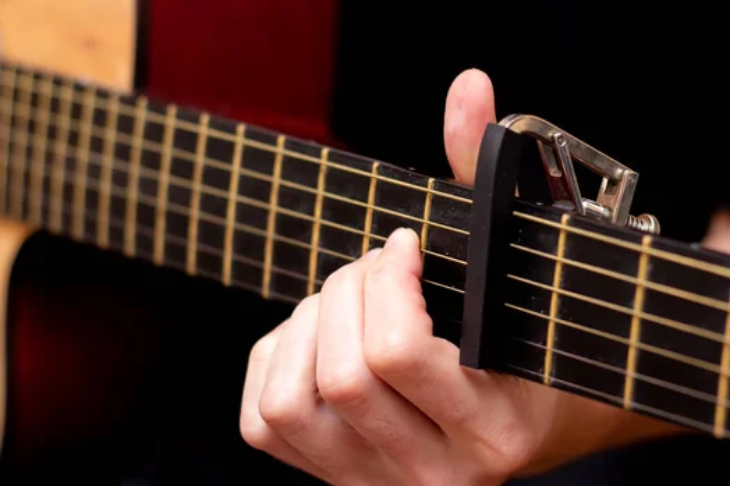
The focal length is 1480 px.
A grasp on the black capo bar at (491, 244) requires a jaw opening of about 1 cm.
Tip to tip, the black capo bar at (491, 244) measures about 6 cm.
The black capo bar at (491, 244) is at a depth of 40 cm.
